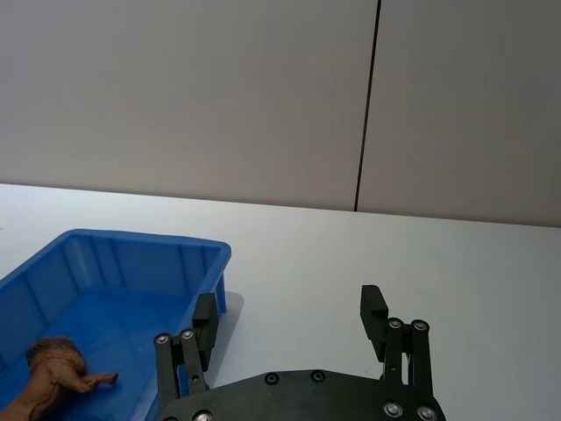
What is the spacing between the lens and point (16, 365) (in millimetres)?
291

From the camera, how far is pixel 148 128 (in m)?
0.536

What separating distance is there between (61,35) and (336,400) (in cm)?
59.0

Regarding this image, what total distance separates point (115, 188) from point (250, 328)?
399 mm

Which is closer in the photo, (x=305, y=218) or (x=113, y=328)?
(x=113, y=328)

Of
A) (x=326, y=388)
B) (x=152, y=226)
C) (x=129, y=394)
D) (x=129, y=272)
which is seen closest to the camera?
(x=326, y=388)

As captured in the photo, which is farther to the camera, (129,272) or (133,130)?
(133,130)

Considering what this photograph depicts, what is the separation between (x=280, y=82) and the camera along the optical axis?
47.2 cm

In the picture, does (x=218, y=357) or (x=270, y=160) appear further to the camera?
(x=270, y=160)

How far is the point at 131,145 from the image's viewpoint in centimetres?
55.4

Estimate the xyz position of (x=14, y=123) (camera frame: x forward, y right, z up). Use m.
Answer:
(0.565, -0.439, 0.145)

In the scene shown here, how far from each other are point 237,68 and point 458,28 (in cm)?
28.0

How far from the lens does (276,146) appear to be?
517 millimetres

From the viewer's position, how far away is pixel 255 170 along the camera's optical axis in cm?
54.2

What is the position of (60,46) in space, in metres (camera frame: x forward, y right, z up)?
(0.493, -0.316, 0.238)

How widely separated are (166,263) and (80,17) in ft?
1.242

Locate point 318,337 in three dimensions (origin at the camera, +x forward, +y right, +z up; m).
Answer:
(0.331, 0.037, -0.121)

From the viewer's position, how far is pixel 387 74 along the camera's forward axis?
444 millimetres

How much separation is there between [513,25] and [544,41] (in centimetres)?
4.1

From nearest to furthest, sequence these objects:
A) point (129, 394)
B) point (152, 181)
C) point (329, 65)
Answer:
1. point (129, 394)
2. point (329, 65)
3. point (152, 181)

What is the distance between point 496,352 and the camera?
31.6 centimetres

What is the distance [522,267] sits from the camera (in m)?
0.418

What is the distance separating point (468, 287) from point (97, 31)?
0.584 metres
